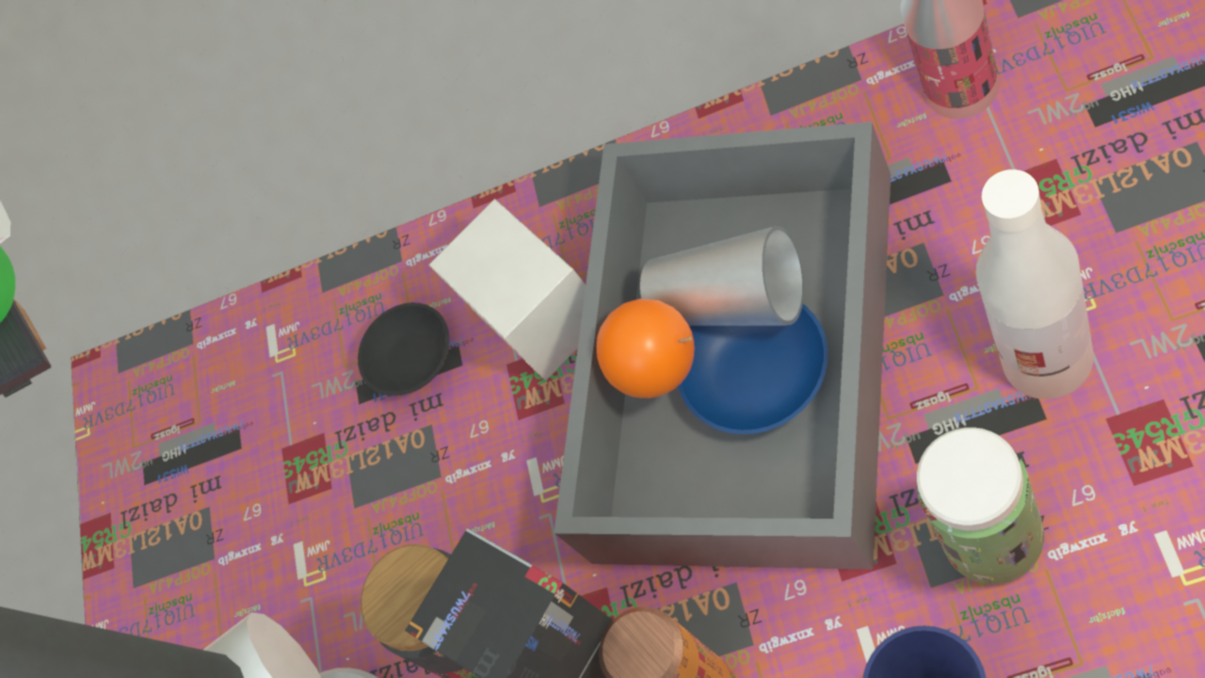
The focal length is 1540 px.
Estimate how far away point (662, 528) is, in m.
1.005
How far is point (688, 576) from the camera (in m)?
1.066
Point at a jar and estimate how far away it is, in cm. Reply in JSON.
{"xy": [980, 505], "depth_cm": 88.6}
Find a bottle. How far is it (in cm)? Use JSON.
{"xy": [1033, 292], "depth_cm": 90.0}
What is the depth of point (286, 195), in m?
2.532
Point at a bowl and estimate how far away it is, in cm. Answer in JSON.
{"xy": [754, 373], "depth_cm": 110.4}
